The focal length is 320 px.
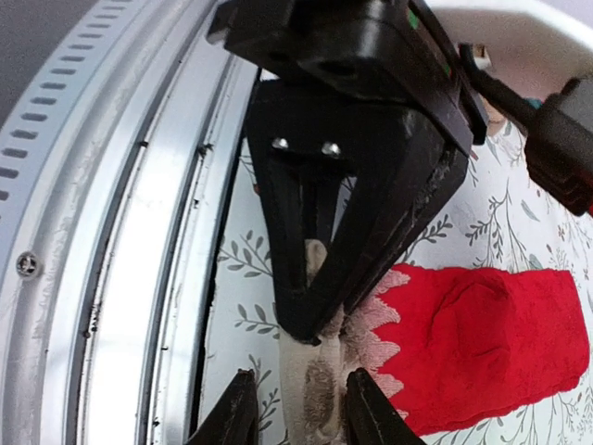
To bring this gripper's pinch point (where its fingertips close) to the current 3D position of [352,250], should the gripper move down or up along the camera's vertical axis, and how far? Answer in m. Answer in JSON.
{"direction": "up", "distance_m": 0.044}

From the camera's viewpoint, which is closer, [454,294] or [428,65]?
[428,65]

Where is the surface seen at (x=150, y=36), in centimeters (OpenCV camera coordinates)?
(-8.8, -11.0, 15.4)

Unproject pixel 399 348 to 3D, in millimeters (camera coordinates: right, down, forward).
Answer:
(41, 52, 117)

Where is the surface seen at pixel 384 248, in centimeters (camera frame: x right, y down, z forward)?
(2.7, 0.9, 9.5)

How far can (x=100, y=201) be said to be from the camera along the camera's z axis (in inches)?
4.51

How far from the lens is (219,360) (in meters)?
0.108

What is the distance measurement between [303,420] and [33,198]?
0.140 meters

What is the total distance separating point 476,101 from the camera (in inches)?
3.77

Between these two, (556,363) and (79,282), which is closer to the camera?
(79,282)

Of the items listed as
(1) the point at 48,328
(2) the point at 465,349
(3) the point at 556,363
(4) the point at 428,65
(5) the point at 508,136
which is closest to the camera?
(4) the point at 428,65

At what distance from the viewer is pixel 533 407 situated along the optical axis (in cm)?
13.8

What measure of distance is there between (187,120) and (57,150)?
66 millimetres

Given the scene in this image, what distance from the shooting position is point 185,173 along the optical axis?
0.131 metres

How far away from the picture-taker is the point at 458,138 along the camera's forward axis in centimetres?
8.3

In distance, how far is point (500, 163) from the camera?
0.207 m

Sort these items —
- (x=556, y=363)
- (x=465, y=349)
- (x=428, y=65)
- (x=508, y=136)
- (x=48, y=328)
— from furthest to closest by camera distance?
1. (x=508, y=136)
2. (x=556, y=363)
3. (x=465, y=349)
4. (x=48, y=328)
5. (x=428, y=65)

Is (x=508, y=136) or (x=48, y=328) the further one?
(x=508, y=136)

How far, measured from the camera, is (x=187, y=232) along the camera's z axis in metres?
0.123

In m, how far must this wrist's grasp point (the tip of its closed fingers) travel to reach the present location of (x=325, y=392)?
0.009

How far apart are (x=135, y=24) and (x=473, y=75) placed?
0.623 feet

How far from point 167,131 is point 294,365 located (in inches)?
4.53

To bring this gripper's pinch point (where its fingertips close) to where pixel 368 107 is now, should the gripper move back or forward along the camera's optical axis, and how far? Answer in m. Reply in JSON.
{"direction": "back", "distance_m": 0.022}

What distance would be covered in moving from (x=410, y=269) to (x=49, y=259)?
15.5cm

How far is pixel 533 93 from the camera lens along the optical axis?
0.071 m

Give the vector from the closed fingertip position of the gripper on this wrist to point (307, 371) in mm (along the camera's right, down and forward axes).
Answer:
(2, -2, 4)
